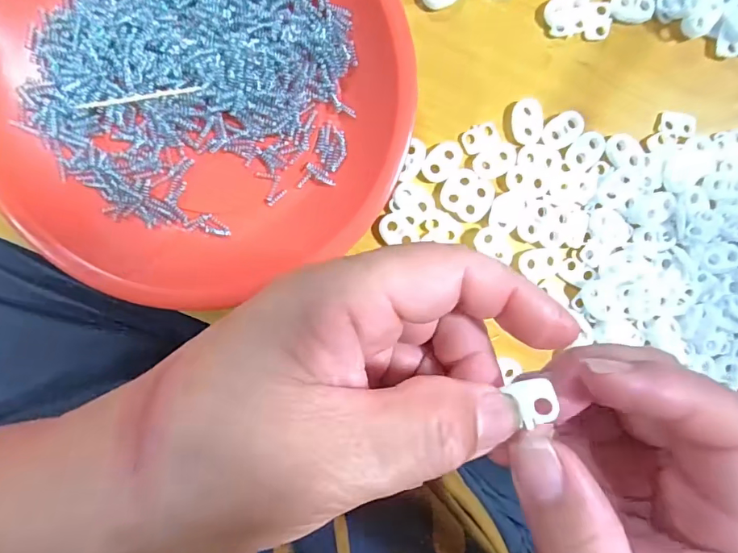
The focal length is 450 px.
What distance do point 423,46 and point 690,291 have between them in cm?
18.8

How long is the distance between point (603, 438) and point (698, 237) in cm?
13.6

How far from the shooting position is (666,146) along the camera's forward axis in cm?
22.4

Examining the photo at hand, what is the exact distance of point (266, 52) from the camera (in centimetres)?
22.0

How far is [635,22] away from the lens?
22.5cm

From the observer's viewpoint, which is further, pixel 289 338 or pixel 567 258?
pixel 567 258

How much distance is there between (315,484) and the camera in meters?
0.099

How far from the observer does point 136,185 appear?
23.1 cm

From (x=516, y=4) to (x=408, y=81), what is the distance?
8.2 centimetres

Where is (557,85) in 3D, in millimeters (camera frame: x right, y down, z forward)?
(99, -100, 230)

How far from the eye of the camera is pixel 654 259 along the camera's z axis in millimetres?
225

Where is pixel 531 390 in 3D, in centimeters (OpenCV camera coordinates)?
(4.6, 3.2, 12.4)

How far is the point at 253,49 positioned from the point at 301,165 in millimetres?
57

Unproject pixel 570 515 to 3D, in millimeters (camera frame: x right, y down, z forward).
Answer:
(52, 61, 113)

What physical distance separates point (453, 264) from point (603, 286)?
0.148m

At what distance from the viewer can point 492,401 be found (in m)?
0.121

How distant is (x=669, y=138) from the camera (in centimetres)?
22.5

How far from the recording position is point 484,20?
228 millimetres

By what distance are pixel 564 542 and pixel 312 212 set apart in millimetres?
171

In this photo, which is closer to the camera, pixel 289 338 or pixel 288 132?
pixel 289 338

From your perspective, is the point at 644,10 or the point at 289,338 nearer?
the point at 289,338
